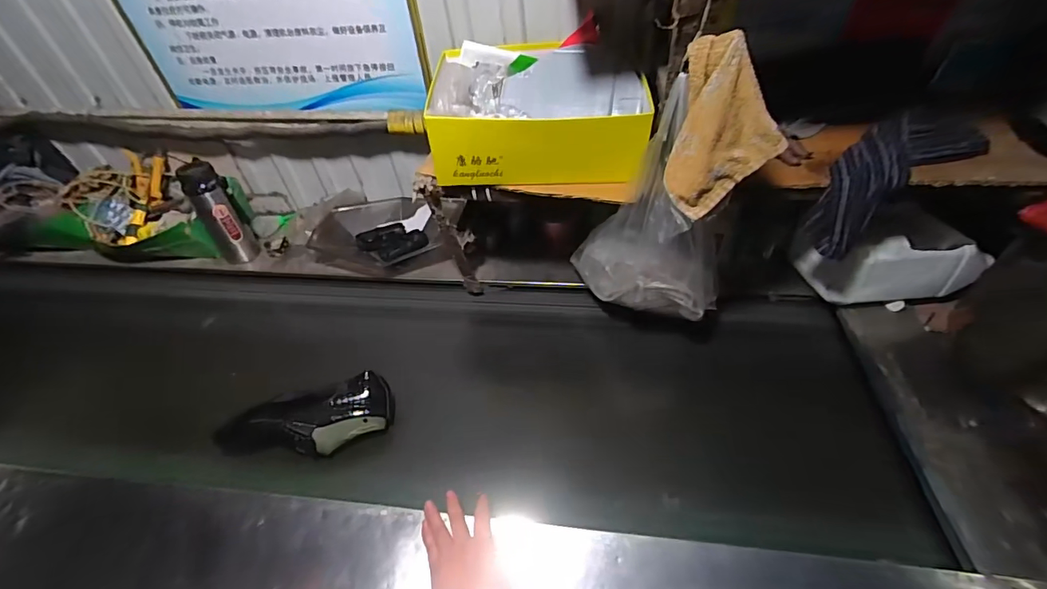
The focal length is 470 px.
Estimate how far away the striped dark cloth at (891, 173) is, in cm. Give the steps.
Opposite edges: (808, 238), (970, 121)
Physical size ≈ 30.3 cm
Apparent size = √((970 - 808)² + (238 - 121)²) = 200 px
Depth = focal length · physical size / apparent size = 470 · 30.3 / 200 = 71.2 cm
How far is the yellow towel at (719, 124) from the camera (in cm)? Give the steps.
Opposite edges: (706, 35), (706, 215)
Physical size ≈ 22.0 cm
Apparent size = 215 - 35 = 180 px
Depth = focal length · physical size / apparent size = 470 · 22.0 / 180 = 57.4 cm
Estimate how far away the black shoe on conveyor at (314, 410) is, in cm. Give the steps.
Opposite edges: (223, 452), (394, 398)
Physical size ≈ 29.1 cm
Apparent size = √((394 - 223)² + (452 - 398)²) = 179 px
Depth = focal length · physical size / apparent size = 470 · 29.1 / 179 = 76.4 cm
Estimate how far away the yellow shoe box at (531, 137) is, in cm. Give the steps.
Opposite edges: (423, 117), (653, 117)
Physical size ≈ 38.3 cm
Apparent size = 653 - 423 = 230 px
Depth = focal length · physical size / apparent size = 470 · 38.3 / 230 = 78.3 cm
